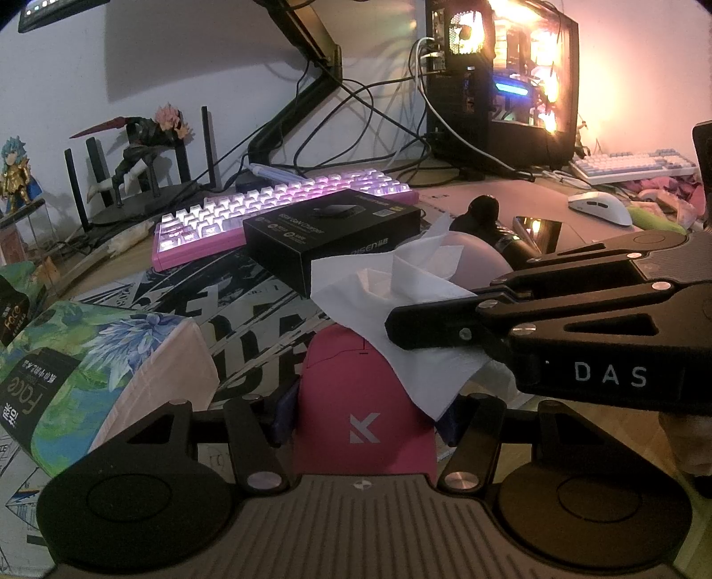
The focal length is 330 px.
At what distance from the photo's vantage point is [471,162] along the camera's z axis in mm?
596

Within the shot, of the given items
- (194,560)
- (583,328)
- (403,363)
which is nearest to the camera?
(194,560)

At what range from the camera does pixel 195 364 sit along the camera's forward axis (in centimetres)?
14.6

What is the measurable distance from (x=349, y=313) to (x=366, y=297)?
1.1cm

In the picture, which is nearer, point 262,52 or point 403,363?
point 403,363

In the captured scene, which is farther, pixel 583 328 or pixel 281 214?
pixel 281 214

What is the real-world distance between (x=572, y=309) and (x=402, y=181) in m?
0.48

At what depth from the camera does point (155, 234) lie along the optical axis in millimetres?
320

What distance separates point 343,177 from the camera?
17.14 inches

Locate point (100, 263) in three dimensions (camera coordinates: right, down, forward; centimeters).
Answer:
(-33.6, -5.2, 32.1)

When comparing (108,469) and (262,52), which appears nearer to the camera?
(108,469)

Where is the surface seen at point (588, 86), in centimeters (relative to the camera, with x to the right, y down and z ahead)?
(67.8, -65.9, 65.4)

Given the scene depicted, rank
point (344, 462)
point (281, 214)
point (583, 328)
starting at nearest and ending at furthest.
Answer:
point (583, 328) < point (344, 462) < point (281, 214)

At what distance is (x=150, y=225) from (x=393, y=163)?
18.59 inches

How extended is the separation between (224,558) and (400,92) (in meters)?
0.78

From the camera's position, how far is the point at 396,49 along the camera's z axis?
0.56 m

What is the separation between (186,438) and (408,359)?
3.40 inches

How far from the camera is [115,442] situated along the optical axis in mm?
60

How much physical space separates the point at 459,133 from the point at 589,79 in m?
0.58

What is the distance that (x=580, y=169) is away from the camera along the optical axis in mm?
583

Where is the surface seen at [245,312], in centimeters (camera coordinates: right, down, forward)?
(-8.6, 0.6, 23.2)

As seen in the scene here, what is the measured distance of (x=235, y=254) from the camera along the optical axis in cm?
30.5

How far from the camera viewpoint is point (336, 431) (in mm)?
115
